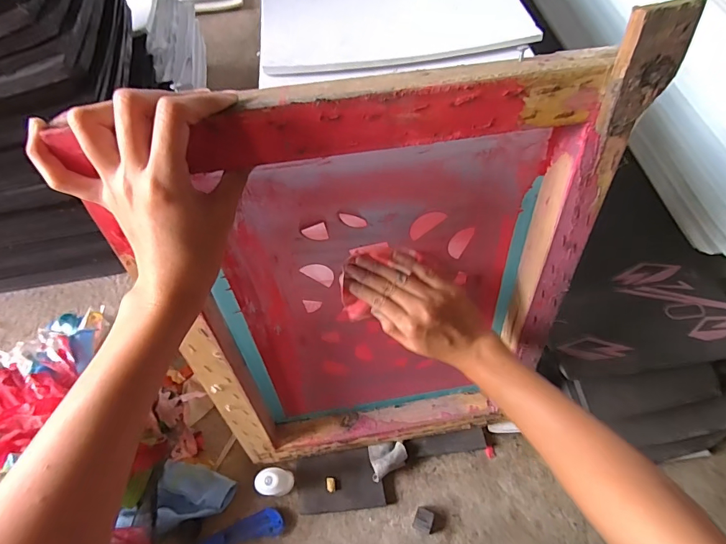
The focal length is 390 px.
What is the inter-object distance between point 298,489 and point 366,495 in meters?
0.095

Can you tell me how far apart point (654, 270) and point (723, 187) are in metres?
0.135

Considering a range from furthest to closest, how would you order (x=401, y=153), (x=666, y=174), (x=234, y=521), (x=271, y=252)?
(x=666, y=174), (x=234, y=521), (x=271, y=252), (x=401, y=153)

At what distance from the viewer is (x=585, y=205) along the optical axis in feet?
1.034

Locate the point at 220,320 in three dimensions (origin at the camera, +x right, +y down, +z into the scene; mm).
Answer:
(-138, 46, 376)

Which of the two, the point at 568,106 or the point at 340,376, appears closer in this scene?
the point at 568,106

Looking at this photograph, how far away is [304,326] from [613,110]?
330 mm

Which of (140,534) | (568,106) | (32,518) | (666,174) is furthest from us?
(666,174)

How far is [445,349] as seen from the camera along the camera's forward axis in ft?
1.237

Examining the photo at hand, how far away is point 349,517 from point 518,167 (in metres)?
0.491

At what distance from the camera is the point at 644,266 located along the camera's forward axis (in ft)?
1.888

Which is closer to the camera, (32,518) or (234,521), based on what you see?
(32,518)

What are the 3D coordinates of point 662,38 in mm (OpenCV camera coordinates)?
(176, -137, 224)

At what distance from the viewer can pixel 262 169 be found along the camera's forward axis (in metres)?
0.289

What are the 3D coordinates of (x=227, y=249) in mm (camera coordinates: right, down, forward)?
(-118, -20, 338)

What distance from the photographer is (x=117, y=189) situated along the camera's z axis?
22.2 centimetres

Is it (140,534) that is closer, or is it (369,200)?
(369,200)

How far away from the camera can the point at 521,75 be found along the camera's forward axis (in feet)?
0.787

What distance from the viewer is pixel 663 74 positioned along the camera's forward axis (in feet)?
0.780

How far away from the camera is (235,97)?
0.763ft

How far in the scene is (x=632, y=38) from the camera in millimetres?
224

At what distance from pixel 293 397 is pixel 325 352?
0.339 feet

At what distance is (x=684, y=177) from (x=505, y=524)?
0.563 meters
